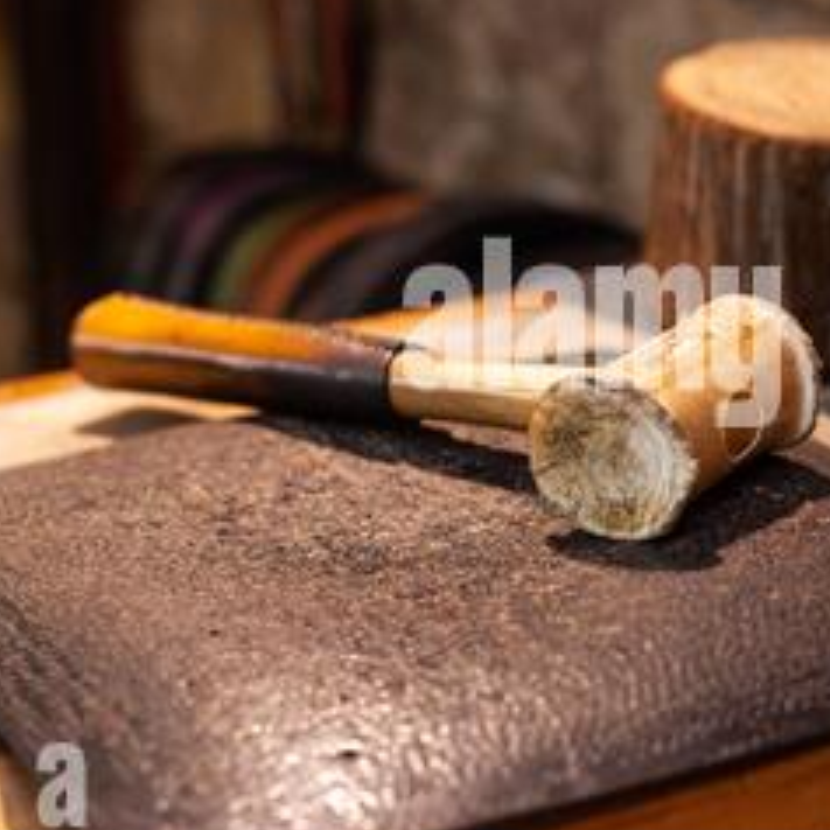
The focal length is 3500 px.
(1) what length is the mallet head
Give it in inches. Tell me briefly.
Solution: Around 4.0 inches, longest side.
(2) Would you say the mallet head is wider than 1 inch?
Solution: yep
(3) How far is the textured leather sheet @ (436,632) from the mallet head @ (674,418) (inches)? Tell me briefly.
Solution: Somewhere around 4.5 inches.
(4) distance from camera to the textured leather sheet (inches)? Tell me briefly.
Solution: 42.9 inches, roughly.
